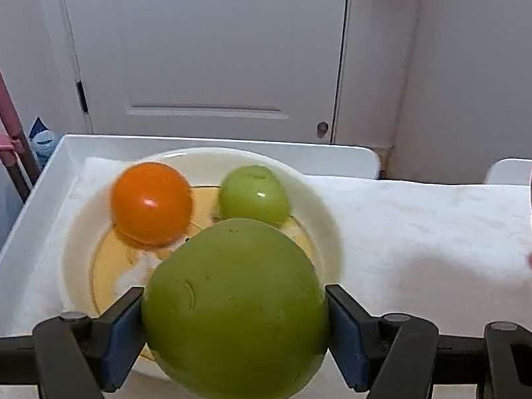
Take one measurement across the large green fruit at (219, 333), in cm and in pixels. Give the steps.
True span ≈ 4.9 cm
Edge pixels: (166, 374), (311, 265)
Apparent span = √((311 - 166)² + (374 - 265)²) = 181 px
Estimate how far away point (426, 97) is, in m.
1.12
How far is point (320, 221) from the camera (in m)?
0.35
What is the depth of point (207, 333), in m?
0.12
